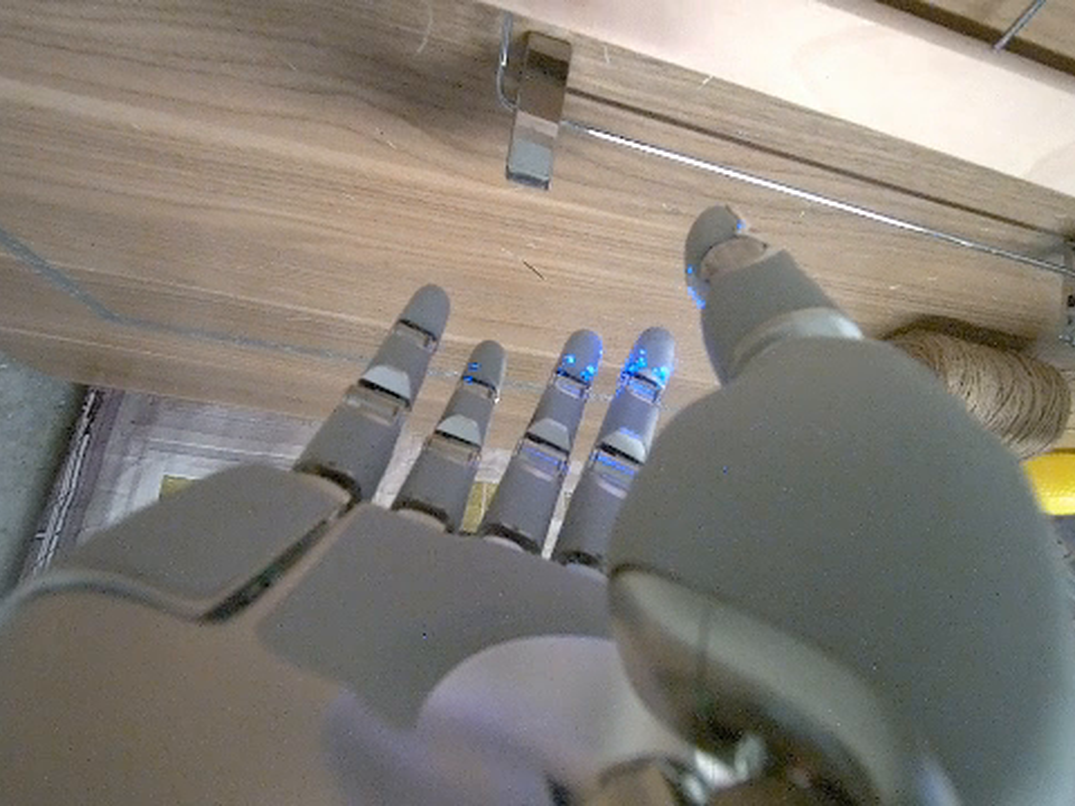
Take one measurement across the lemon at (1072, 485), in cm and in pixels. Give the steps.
Physical size ≈ 5.7 cm
Edge pixels: (1072, 453), (1072, 513)
Size in pixels = 513 - 453 = 60 px
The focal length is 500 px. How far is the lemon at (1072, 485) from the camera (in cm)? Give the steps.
Depth = focal length · physical size / size in pixels = 500 · 5.7 / 60 = 47.5 cm
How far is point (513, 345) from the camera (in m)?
0.442
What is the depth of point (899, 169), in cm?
23.0
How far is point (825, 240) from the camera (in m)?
0.279
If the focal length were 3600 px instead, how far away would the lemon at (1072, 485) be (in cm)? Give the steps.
Depth = focal length · physical size / size in pixels = 3600 · 5.7 / 60 = 342.0 cm
